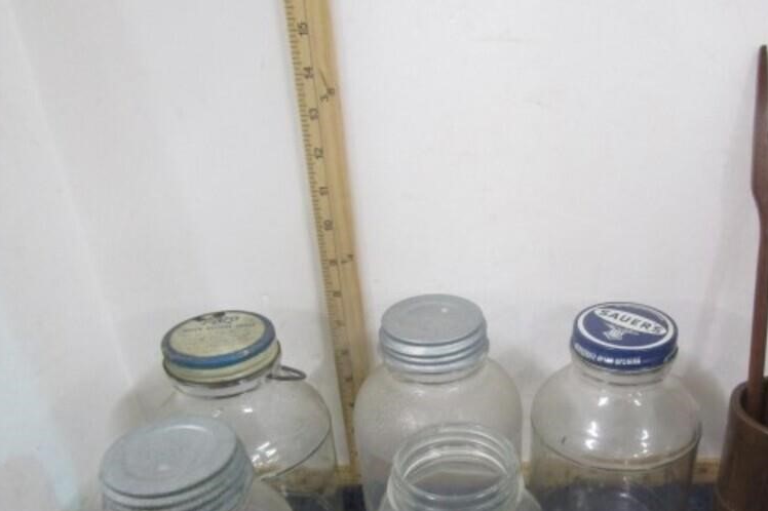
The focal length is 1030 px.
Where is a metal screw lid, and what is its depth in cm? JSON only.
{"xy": [174, 476], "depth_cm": 59.6}
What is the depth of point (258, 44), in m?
0.673
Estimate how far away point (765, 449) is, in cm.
71.5
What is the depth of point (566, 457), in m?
0.800
